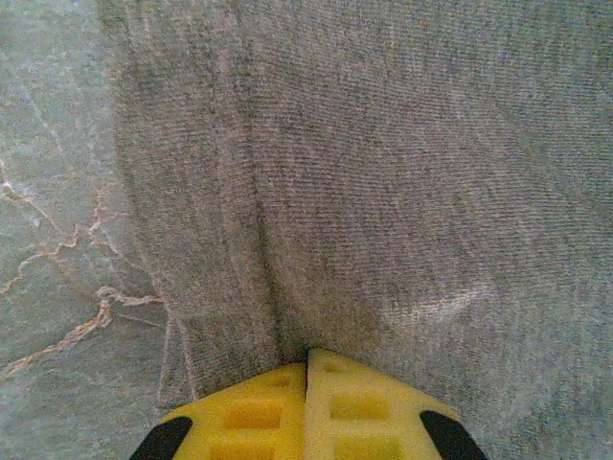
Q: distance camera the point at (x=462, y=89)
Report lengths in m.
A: 0.091 meters
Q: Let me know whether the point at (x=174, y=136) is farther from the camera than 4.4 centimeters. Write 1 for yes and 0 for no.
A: 1
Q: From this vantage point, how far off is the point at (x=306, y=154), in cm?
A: 8.4 centimeters
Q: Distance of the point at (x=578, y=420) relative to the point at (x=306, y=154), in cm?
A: 11.6 centimeters
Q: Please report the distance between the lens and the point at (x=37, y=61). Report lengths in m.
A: 0.070 meters
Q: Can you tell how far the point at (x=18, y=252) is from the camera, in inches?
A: 3.0 inches
